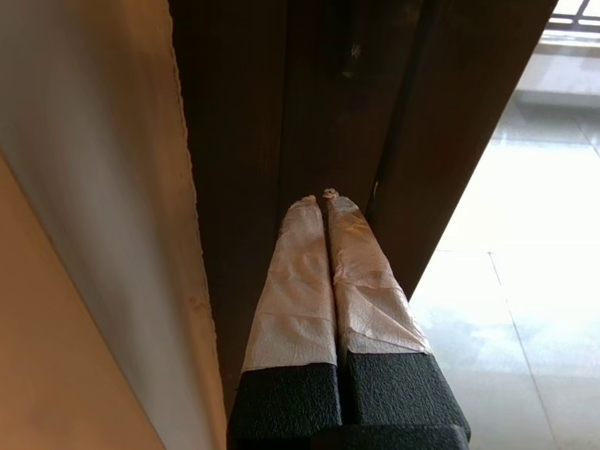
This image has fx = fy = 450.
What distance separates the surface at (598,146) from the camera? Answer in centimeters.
181.6 cm

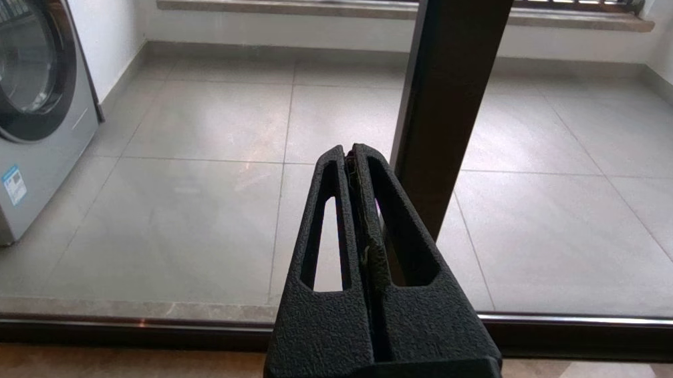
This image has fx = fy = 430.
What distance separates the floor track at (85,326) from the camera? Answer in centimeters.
102.0 cm

